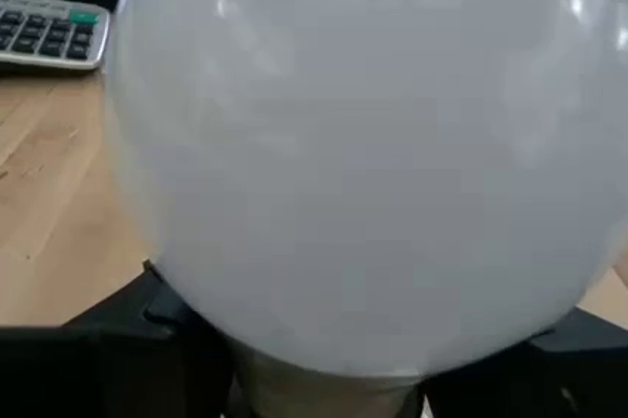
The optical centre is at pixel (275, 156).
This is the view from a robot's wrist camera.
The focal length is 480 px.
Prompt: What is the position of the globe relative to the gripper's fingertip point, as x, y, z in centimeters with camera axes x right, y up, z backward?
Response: (0.1, 2.2, 6.1)

